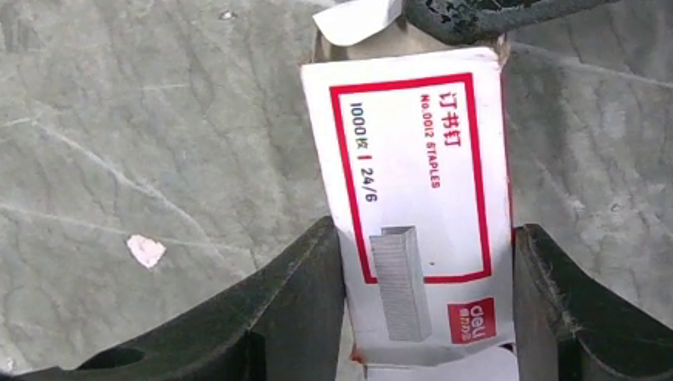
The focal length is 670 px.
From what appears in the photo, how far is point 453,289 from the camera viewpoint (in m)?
0.14

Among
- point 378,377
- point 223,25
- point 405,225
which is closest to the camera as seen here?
point 405,225

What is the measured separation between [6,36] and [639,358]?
0.17 metres

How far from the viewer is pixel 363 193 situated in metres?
0.13

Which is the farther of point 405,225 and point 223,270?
point 223,270

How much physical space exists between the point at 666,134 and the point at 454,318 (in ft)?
0.27

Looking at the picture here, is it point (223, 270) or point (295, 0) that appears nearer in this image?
point (295, 0)

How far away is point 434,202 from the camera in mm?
129

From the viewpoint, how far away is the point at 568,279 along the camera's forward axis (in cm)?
10.0

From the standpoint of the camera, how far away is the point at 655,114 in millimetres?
169

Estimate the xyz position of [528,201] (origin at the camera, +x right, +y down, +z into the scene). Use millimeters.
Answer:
(53, 3, 181)

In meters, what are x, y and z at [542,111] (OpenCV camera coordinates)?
(0.055, -0.021, 0.173)

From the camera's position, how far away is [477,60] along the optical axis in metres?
0.12

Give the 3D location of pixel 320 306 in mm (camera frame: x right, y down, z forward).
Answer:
(-2, 19, 116)

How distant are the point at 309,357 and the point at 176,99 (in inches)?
3.94

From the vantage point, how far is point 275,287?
10.5 centimetres

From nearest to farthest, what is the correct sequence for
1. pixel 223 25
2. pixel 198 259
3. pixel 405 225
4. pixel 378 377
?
pixel 405 225 < pixel 378 377 < pixel 223 25 < pixel 198 259

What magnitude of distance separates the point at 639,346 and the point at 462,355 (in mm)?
75

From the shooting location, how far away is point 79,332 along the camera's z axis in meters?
0.21

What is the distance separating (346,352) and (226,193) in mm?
57

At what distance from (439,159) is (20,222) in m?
0.13

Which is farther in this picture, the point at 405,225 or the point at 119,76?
the point at 119,76

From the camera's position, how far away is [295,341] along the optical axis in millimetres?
98
